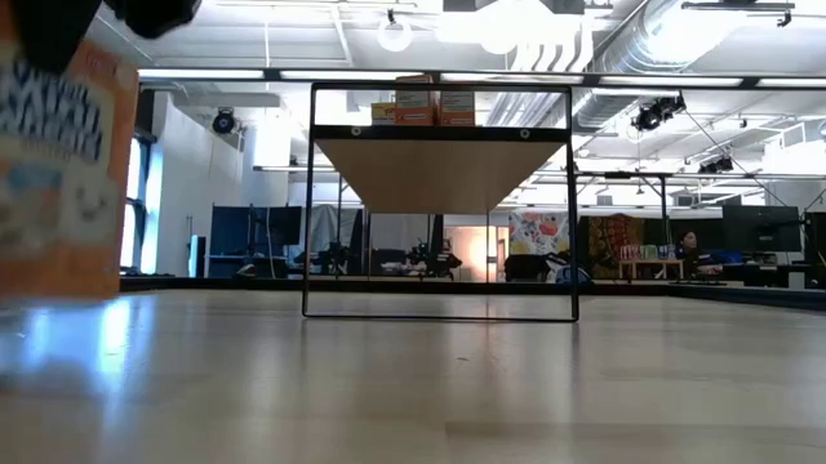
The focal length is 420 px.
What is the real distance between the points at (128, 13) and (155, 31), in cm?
1.6
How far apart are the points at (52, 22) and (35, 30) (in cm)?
0.8
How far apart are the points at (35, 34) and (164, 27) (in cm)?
11.5
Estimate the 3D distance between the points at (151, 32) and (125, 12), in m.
0.017
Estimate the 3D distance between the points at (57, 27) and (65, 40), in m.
0.005
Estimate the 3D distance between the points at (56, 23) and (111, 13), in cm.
11.8
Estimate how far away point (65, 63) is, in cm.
18.3
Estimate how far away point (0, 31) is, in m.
0.206
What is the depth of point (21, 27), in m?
0.173
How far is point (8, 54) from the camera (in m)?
0.206
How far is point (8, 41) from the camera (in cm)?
20.8
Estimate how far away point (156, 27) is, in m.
0.274
